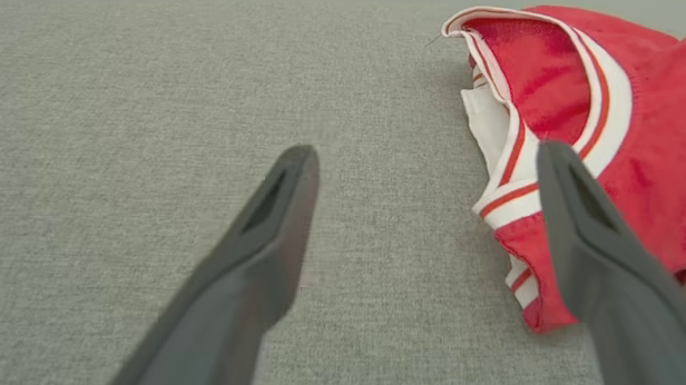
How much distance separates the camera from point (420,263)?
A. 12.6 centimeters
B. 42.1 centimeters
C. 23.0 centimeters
C.

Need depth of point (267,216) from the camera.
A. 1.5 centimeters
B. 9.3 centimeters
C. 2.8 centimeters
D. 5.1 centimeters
B.

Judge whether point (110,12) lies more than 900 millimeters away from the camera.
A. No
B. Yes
A.

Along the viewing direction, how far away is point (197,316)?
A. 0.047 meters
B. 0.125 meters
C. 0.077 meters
C.

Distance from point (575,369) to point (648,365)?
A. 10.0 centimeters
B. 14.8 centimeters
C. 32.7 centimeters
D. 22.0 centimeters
B.

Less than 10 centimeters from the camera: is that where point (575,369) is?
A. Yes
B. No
B.

